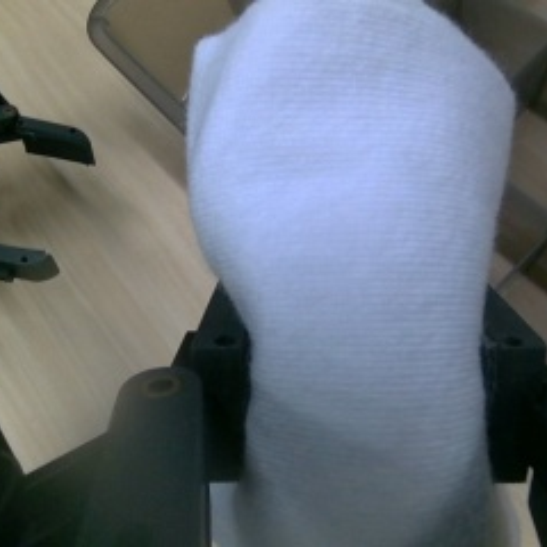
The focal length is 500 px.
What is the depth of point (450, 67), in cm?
7.6
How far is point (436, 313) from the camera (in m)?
0.073
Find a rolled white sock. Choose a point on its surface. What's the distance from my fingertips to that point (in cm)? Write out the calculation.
Where the fingertips would meet: at (341, 301), depth ≈ 11.2 cm
Rolled white sock: at (349, 229), depth ≈ 7.1 cm
Forward = object depth − fingertip depth = 7.1 − 11.2 = -4.1 cm
Right of the fingertips ≈ -0.2 cm
Down from the fingertips ≈ -1.3 cm
Straight-line distance = √(forward² + right² + down²) = √((-4.1)² + (-0.2)² + (-1.3)²) = 4.3 cm
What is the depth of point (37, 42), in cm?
37.2
